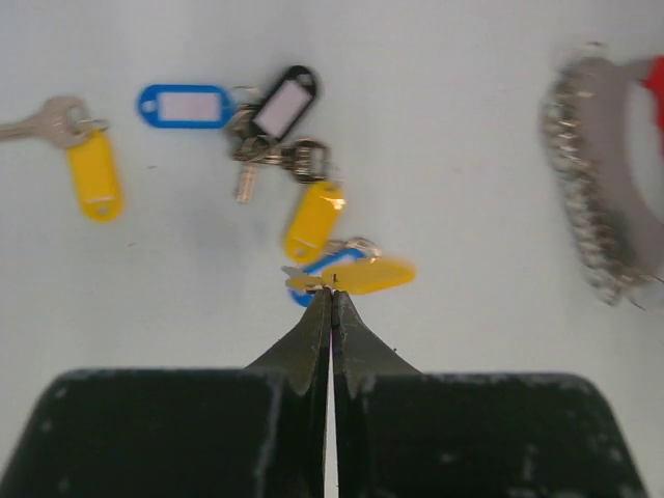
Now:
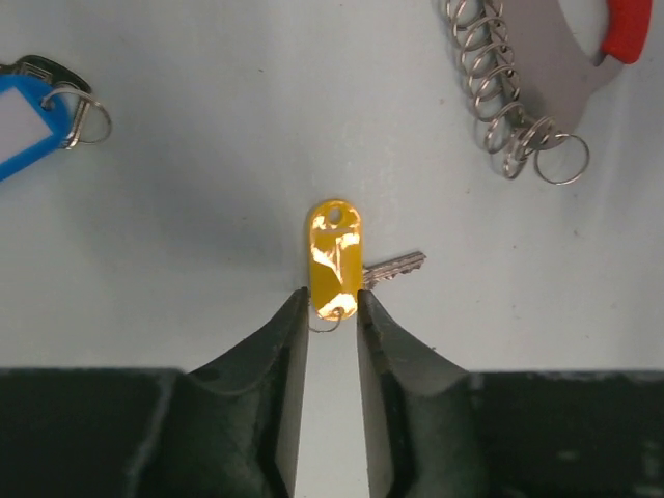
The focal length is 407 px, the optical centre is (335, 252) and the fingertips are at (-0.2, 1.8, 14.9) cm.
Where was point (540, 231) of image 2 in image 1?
[637, 345]
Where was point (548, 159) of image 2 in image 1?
[641, 294]
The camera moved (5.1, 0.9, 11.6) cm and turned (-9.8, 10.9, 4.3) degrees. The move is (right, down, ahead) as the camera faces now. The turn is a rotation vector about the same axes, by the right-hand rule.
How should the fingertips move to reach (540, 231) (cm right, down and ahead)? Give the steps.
In image 1: (637, 345)
Lens distortion: small, but the shift is too small to rely on once the turn is undone
Depth ≈ 20.1 cm
Right of the camera = (x - centre x) × depth / focal length = (540 - 335) × 20.1 / 407 = 10.1 cm
Down from the camera = (y - centre y) × depth / focal length = (231 - 252) × 20.1 / 407 = -1.0 cm
Offset = (right, down, depth) - fingertips = (10.1, -1.0, 20.1) - (-0.2, 1.8, 14.9) = (10.3, -2.8, 5.2) cm
Would the fingertips close on that exact spot? no
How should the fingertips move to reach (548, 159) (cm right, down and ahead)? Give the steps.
In image 1: (641, 294)
Lens distortion: small
Without the rotation = (641, 294) rotated by (9.8, -10.9, -4.3) degrees = (534, 205)
Disparity in y = 205 - 159 = 46 px
Pixels from centre = 205 - 252 = -47 px
Depth = (focal length × move down - pixels from centre × move ahead) / disparity = (407 × 0.9 - (-47) × 11.6) / 46 = (366.3 - (-545.2)) / 46 = 911.5 / 46 = 19.8 cm
Right of the camera = (x - centre x) × depth / focal length = (548 - 335) × 19.8 / 407 = 10.4 cm
Down from the camera = (y - centre y) × depth / focal length = (159 - 252) × 19.8 / 407 = -4.5 cm
Offset = (right, down, depth) - fingertips = (10.4, -4.5, 19.8) - (-0.2, 1.8, 14.9) = (10.6, -6.3, 4.9) cm
Would the fingertips close on that exact spot? no
